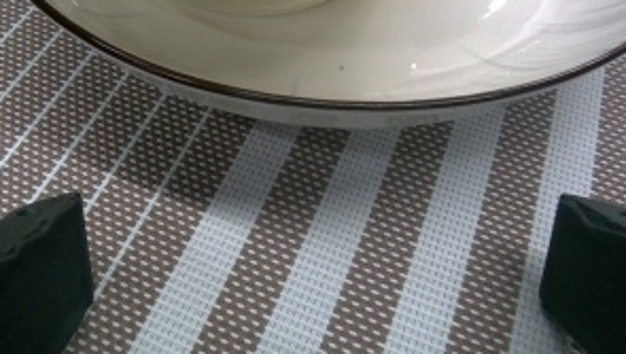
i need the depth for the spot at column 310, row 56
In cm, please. 11.4 cm
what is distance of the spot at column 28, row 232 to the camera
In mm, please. 65 mm
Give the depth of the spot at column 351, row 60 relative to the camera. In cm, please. 11.5 cm
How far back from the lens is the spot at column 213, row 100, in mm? 84 mm
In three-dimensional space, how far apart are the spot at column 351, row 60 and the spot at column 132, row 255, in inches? 2.7 in
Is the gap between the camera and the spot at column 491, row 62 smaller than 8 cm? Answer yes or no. No
